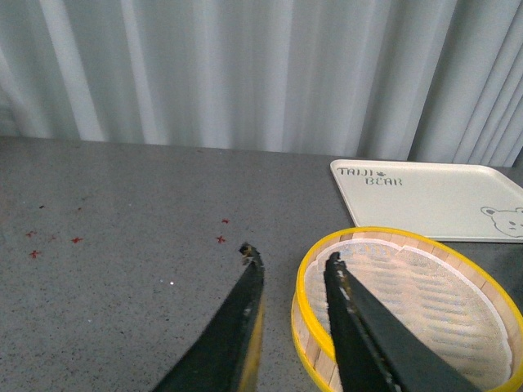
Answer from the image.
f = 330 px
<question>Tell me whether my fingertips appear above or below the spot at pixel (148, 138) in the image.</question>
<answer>below</answer>
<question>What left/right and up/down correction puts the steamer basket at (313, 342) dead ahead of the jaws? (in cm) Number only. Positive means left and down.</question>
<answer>-3.8, 18.7</answer>
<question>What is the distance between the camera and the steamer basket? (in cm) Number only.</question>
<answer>29.2</answer>
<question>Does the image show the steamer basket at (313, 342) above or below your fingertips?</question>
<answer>below</answer>
